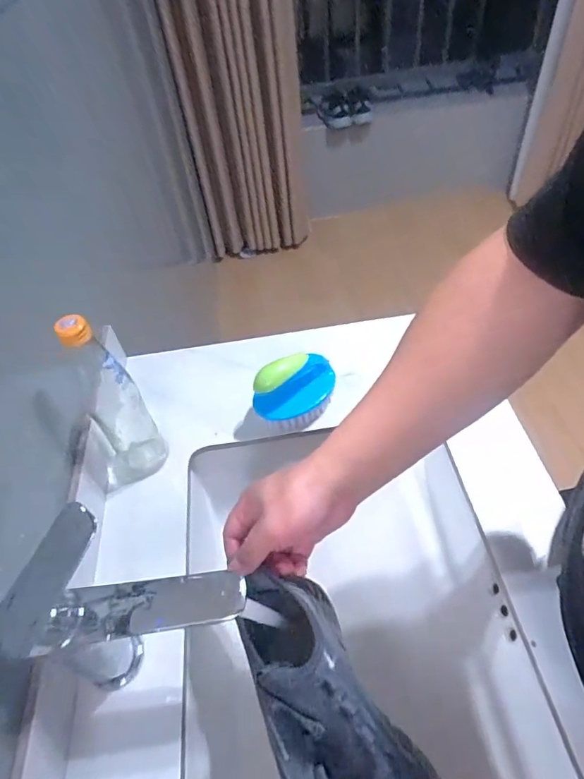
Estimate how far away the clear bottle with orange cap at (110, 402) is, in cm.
50.8
